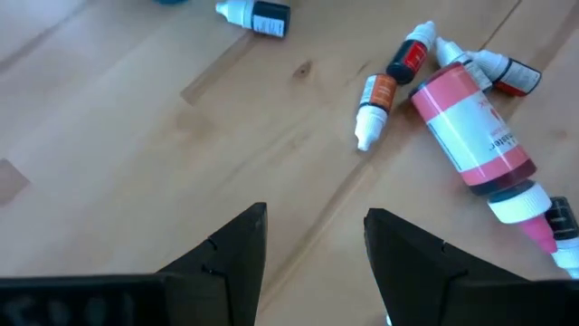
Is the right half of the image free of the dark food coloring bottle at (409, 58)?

no

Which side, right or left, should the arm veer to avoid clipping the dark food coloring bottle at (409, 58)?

left

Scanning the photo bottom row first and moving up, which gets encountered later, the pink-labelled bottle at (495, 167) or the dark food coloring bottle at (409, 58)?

the dark food coloring bottle

